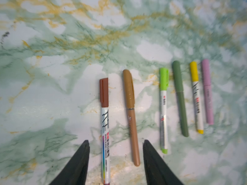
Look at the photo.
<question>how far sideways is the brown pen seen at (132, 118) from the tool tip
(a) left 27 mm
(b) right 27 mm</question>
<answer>(b)</answer>
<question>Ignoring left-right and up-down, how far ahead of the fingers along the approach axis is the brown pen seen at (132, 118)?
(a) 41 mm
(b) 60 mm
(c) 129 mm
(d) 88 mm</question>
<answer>(b)</answer>
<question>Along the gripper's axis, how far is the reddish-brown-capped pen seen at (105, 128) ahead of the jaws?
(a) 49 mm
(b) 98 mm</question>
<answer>(a)</answer>
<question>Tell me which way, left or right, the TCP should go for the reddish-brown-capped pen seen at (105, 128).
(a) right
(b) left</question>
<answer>(b)</answer>
